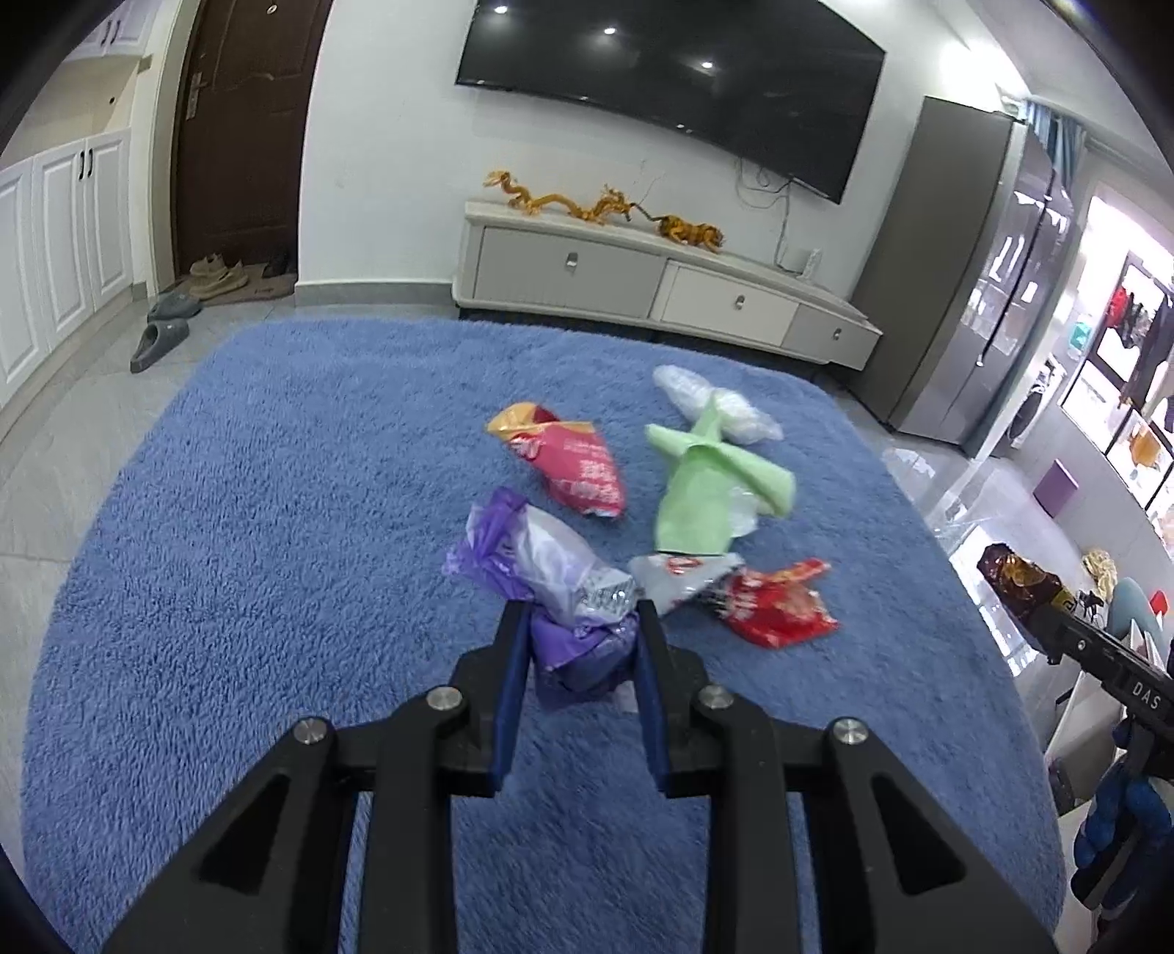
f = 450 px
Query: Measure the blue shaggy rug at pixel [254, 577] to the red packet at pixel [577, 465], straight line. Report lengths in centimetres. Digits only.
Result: 15.8
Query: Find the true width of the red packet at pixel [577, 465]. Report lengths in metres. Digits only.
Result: 0.034
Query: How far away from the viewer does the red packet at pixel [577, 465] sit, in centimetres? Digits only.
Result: 21.1
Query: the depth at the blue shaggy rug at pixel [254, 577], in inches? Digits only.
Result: 6.1
